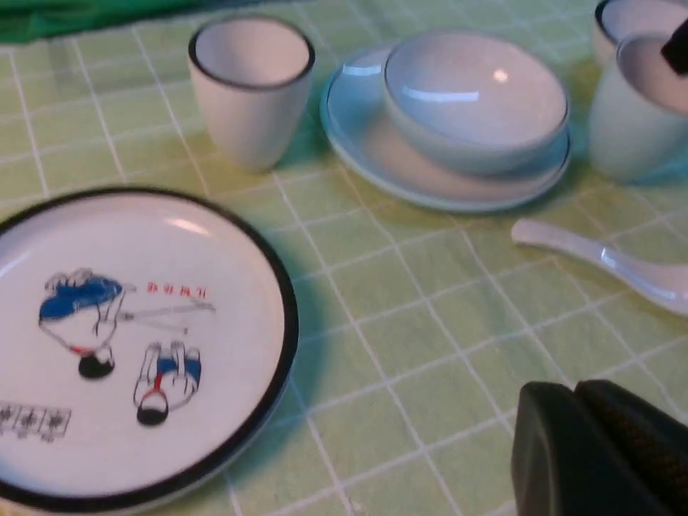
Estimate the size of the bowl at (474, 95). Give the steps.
Actual size ≈ 13.0 cm
Edge pixels: (384, 102), (567, 102)
Size in pixels = 567 − 384 = 183 px
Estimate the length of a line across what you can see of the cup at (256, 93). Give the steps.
Actual size ≈ 6.9 cm
Edge pixels: (194, 93), (309, 93)
Size in pixels = 309 − 194 = 115 px
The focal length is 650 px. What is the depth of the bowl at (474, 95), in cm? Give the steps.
Depth = focal length × actual size ÷ size in pixels = 650 × 13.0 ÷ 183 = 46.2 cm
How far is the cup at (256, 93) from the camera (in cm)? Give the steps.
Depth = focal length × actual size ÷ size in pixels = 650 × 6.9 ÷ 115 = 39.0 cm
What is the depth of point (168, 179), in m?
0.429
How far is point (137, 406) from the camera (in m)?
0.320
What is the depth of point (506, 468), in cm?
32.4
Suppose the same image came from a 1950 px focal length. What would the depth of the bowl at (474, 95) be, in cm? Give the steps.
Depth = focal length × actual size ÷ size in pixels = 1950 × 13.0 ÷ 183 = 138.5 cm
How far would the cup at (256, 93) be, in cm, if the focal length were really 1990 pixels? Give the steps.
Depth = focal length × actual size ÷ size in pixels = 1990 × 6.9 ÷ 115 = 119.4 cm
